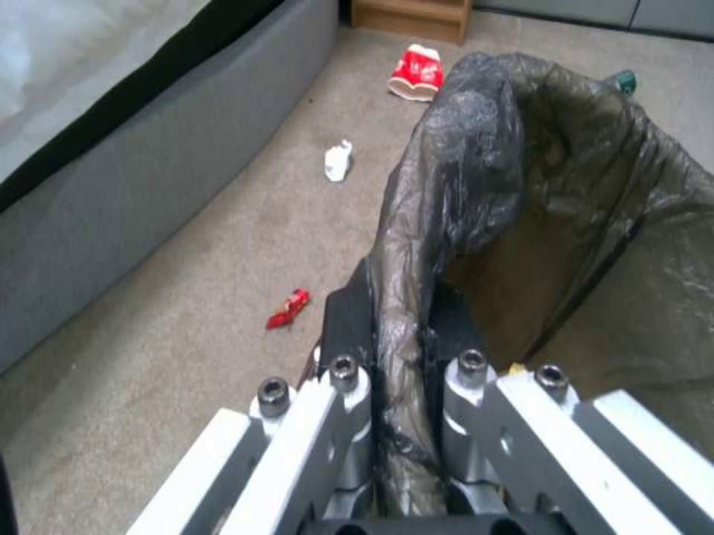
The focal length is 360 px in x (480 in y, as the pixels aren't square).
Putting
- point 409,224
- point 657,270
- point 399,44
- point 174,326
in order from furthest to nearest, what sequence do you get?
point 399,44 > point 174,326 > point 657,270 > point 409,224

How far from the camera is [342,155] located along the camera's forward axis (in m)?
0.774

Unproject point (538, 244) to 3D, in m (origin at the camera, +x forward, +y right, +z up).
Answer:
(0.205, 0.105, 0.010)

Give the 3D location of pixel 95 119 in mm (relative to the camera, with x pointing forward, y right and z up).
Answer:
(496, -357, 155)

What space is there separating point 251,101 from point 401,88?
1.322 feet

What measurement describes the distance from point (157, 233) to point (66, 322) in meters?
0.173

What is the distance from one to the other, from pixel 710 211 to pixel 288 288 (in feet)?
1.647

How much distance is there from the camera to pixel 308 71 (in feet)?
3.132

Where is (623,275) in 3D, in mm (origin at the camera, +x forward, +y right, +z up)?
(204, 154, -3)

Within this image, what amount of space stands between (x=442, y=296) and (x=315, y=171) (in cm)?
66.3

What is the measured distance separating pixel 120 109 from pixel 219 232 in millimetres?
202

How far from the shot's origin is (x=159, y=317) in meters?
0.546

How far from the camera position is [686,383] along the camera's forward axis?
0.651ft

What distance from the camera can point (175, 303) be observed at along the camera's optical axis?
56.1 centimetres

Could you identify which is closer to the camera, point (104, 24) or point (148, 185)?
point (104, 24)

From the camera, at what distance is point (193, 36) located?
2.023 feet

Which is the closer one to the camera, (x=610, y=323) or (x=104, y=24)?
(x=610, y=323)

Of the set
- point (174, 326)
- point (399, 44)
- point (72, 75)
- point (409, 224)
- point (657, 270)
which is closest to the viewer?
point (409, 224)

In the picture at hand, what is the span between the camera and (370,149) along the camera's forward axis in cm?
79.9

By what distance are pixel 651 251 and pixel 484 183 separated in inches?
5.04

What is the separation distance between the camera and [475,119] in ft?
0.422

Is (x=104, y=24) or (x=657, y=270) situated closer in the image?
(x=657, y=270)

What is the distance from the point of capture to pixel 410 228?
0.113 metres
